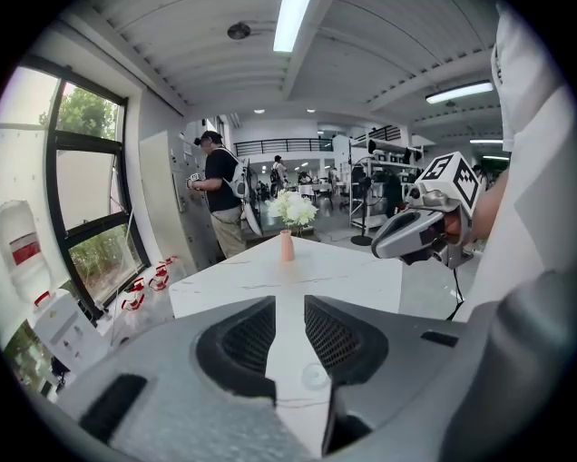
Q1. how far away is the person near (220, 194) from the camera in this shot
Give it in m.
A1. 1.302 m

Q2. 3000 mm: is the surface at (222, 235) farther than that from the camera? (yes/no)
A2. no

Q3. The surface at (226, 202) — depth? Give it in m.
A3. 1.342 m

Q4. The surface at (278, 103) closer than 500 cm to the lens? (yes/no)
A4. yes

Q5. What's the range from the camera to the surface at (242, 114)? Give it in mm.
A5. 4017 mm

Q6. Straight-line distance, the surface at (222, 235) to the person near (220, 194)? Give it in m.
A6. 0.457 m

